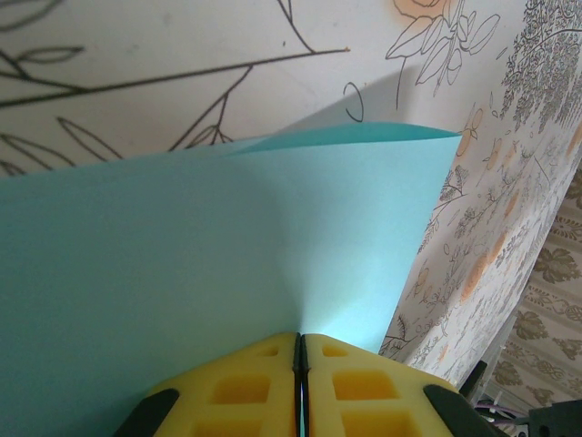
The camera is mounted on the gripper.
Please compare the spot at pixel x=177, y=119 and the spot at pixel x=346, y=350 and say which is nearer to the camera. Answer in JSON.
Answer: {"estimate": "spot at pixel x=177, y=119"}
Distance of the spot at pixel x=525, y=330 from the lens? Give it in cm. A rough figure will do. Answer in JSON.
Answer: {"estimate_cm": 66}
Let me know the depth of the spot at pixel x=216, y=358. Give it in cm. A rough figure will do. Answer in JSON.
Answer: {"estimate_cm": 7}
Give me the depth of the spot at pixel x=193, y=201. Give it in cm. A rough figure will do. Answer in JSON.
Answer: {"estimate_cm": 5}
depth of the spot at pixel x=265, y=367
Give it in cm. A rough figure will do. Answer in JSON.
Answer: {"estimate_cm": 7}
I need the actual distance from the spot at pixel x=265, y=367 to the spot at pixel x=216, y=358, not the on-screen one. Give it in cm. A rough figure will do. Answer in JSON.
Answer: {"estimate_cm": 1}
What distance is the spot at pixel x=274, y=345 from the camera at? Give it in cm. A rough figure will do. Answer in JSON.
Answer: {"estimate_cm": 8}
